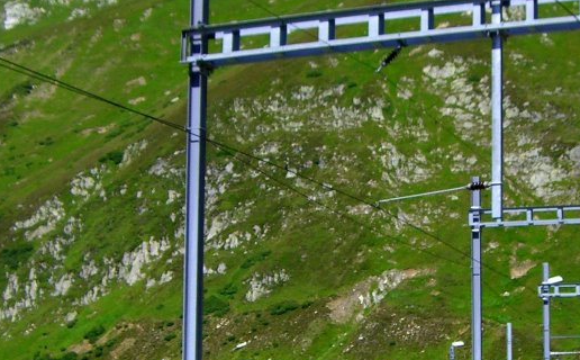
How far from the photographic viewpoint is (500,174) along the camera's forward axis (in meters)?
24.5

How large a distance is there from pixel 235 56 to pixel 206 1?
1.17m

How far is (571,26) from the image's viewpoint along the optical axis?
75.7 ft

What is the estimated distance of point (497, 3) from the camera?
23927 mm

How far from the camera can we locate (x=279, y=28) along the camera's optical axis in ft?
77.9

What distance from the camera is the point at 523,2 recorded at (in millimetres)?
24388

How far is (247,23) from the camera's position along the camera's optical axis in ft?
76.3

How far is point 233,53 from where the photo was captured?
23675mm

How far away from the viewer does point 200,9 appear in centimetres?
2334

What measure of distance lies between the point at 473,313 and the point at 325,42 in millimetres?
17164

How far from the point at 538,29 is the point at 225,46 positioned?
5901 mm

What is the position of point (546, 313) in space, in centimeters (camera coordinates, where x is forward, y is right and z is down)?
(4919, 1017, 527)

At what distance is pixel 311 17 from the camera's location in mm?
23941

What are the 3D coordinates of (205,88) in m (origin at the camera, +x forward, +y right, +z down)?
(24.20, -1.64, -1.77)

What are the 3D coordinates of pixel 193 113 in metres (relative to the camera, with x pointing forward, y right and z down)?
(23.28, -1.79, -1.24)
